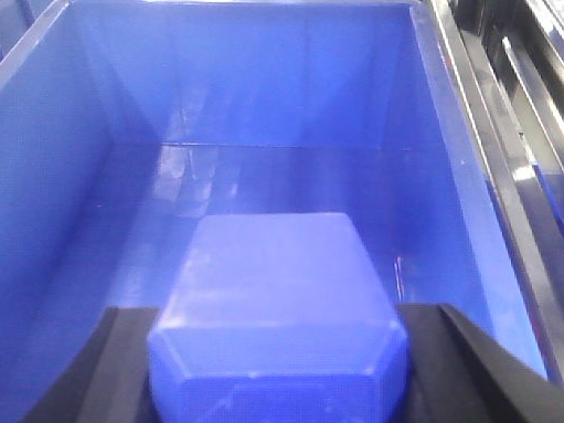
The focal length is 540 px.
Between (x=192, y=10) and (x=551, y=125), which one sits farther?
(x=551, y=125)

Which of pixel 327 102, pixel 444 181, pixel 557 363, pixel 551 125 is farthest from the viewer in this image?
pixel 551 125

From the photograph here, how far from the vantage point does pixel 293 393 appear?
3.05 inches

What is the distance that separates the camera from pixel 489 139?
2.019ft

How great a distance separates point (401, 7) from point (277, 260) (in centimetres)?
46.4

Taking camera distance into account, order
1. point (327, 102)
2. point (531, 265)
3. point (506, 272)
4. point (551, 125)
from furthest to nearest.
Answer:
point (551, 125), point (327, 102), point (531, 265), point (506, 272)

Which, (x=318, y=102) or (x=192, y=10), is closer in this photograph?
(x=192, y=10)

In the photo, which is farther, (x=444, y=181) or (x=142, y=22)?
(x=142, y=22)

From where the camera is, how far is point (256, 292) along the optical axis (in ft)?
0.301

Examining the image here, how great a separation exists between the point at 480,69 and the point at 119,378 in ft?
2.469

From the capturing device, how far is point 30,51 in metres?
0.447

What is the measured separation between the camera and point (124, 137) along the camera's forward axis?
1.985ft

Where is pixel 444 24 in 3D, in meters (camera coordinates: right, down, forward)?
(0.235, -0.271, 0.790)

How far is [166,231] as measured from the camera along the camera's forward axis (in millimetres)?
516

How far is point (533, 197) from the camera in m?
0.565

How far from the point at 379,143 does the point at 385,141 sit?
18 mm

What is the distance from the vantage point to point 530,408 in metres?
0.075

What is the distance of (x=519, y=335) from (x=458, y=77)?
0.501 metres

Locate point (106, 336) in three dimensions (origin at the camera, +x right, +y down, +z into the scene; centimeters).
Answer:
(-3.1, 2.2, 9.8)

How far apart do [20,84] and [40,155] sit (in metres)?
0.060

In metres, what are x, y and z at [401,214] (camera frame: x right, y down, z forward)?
(0.107, 0.003, 0.495)

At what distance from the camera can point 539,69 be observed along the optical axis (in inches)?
29.06

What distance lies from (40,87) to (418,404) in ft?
1.503
